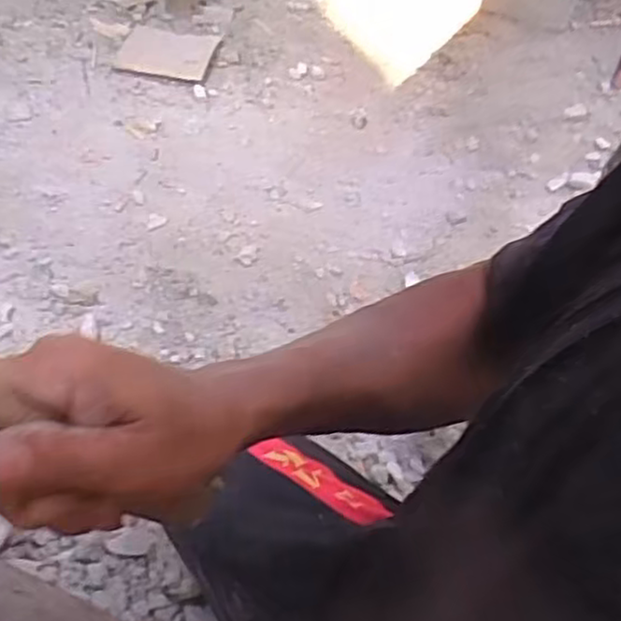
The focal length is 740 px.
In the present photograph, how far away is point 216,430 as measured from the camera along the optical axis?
31.9cm

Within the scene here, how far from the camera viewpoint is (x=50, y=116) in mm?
1273

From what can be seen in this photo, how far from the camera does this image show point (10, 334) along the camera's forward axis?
3.242 feet

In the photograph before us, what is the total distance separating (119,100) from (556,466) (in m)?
1.217

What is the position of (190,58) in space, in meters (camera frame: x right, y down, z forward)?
(-0.229, -0.480, 1.383)

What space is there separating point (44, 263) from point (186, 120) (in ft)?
1.284

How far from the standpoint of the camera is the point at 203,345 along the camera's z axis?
1.015m

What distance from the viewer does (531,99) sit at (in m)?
1.418

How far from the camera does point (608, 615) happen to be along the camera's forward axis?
7.73 inches

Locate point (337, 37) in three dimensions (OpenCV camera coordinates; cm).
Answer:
(5.4, -55.1, 147.9)

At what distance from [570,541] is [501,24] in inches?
59.79

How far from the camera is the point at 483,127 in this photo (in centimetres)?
135.0

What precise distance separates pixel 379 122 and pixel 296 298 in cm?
43.0

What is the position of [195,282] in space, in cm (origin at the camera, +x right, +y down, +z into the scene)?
(-16.8, -4.1, 107.6)

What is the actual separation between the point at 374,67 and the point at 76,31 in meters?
0.586

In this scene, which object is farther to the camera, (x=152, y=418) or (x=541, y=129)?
(x=541, y=129)

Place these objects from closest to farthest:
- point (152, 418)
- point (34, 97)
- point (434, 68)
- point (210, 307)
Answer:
point (152, 418) → point (210, 307) → point (34, 97) → point (434, 68)

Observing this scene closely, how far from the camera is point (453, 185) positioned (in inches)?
48.77

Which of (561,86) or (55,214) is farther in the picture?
(561,86)

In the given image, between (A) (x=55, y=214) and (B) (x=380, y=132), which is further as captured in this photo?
(B) (x=380, y=132)

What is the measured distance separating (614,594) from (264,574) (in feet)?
1.324

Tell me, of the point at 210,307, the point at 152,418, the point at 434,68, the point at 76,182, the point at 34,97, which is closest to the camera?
the point at 152,418

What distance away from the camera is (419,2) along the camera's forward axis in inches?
61.00
